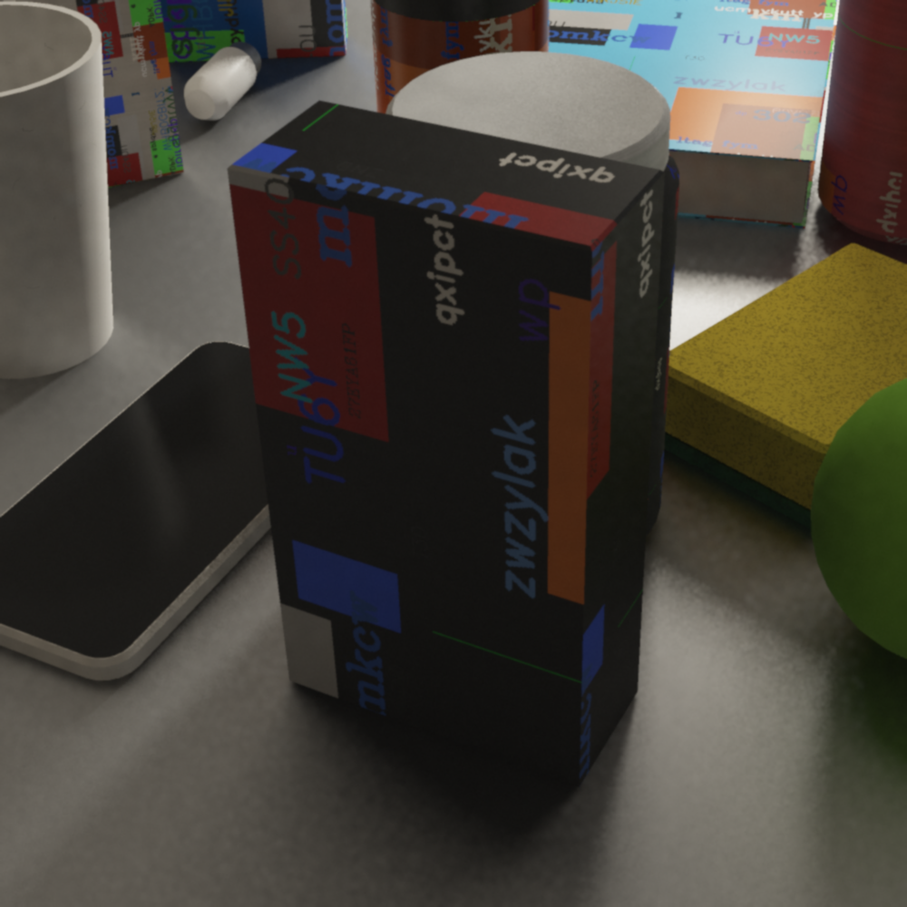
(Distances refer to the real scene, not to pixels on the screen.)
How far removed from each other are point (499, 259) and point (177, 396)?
23.7 centimetres

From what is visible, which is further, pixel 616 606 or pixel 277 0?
pixel 277 0

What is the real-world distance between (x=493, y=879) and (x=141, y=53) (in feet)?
1.316

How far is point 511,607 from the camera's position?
393 mm

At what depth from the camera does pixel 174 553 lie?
1.591ft

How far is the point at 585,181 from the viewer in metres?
0.348

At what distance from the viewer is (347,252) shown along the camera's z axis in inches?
14.03

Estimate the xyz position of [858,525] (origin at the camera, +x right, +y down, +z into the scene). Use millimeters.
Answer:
(102, 18, 417)

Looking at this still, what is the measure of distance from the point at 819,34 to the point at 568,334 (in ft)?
1.449

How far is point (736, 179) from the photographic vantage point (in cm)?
64.5

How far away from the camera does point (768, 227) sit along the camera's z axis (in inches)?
25.58

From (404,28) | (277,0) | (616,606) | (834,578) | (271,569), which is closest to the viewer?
(616,606)

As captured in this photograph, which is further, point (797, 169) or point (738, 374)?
point (797, 169)

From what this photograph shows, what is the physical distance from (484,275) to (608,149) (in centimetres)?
8.3

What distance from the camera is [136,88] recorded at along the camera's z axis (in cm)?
67.3

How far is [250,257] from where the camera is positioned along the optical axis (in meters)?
0.371

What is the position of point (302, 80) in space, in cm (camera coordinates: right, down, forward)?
(-7.1, -17.6, 77.7)
